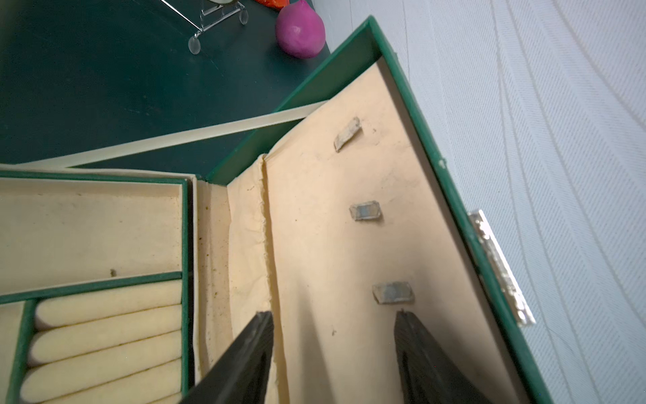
**Question:** need distance the small hooks at column 365, row 211 to the spot at pixel column 193, row 198
(in millimetres) Tell me briefly.
**Answer:** About 136 mm apart.

**Question:** Checking: how far is the small hooks at column 365, row 211 from my camera right now? (in millimetres) Tell me briefly.
**Answer:** 116 mm from the camera.

**Question:** Please verify whether the lens is less than 86 mm from the spot at pixel column 193, row 198.
**Answer:** no

**Question:** Does the spot at pixel column 542, row 301 lie farther from the camera than the spot at pixel column 410, row 187?
**Answer:** yes

**Question:** Depth estimate for the spot at pixel column 174, row 81, please. (in millimetres) Tell me briefly.
**Answer:** 279 mm from the camera.

**Question:** What's the as-the-crow-flies distance from the spot at pixel column 174, row 81 to the spot at pixel column 514, row 92? (in millimetres) Tell me briefly.
**Answer:** Roughly 407 mm in a straight line.

**Question:** Check if the spot at pixel column 453, row 315 is closer to camera than the spot at pixel column 514, row 92.
**Answer:** yes

**Question:** What's the camera depth reading for the spot at pixel column 224, row 247? (in millimetres) Tell me briefly.
**Answer:** Roughly 176 mm from the viewpoint.

